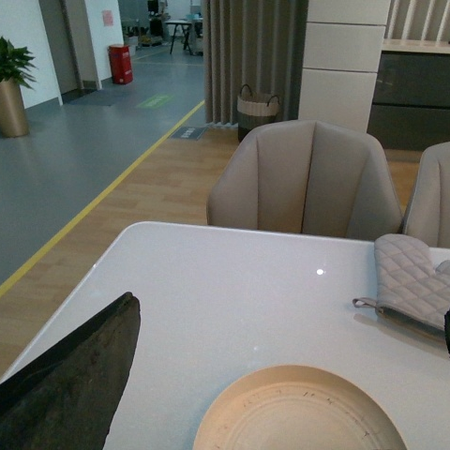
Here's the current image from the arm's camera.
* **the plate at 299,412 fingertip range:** 393 mm
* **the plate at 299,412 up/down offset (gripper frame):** down 338 mm
